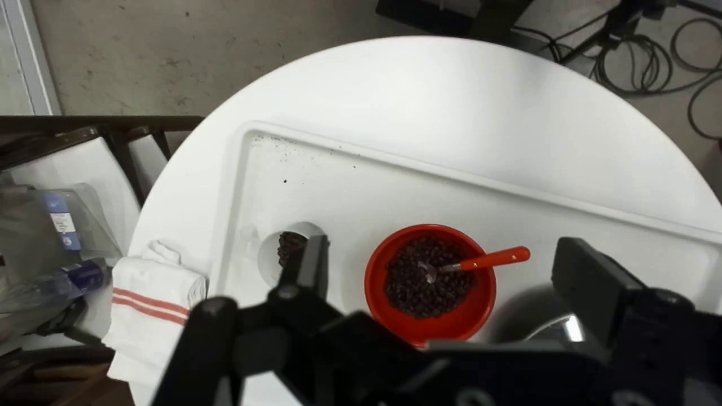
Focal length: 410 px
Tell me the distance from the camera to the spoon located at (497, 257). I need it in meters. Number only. 0.48
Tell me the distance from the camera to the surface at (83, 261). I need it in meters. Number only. 0.86
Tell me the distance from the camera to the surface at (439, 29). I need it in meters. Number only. 1.25
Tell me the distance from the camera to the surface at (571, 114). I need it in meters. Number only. 0.52
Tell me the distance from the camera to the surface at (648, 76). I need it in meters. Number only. 1.29
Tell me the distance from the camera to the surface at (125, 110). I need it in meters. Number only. 1.48
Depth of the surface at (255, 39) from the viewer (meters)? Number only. 1.37
